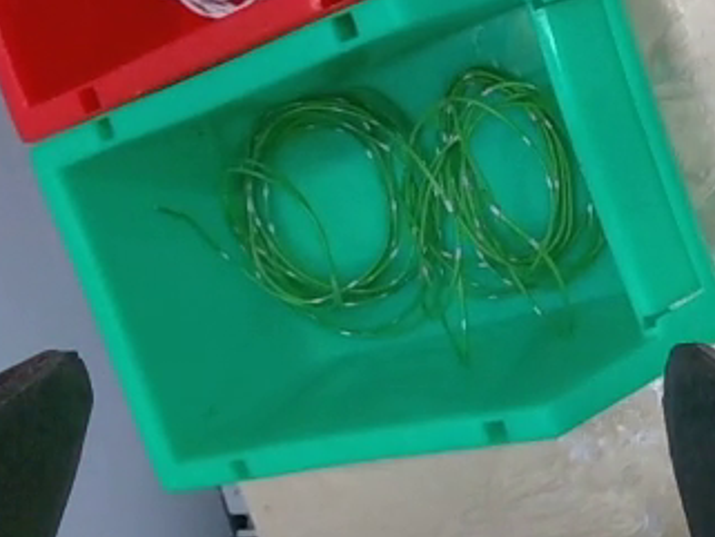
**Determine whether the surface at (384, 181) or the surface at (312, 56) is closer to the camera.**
surface at (312, 56)

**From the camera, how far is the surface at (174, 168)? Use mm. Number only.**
337

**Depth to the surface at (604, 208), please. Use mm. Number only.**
256

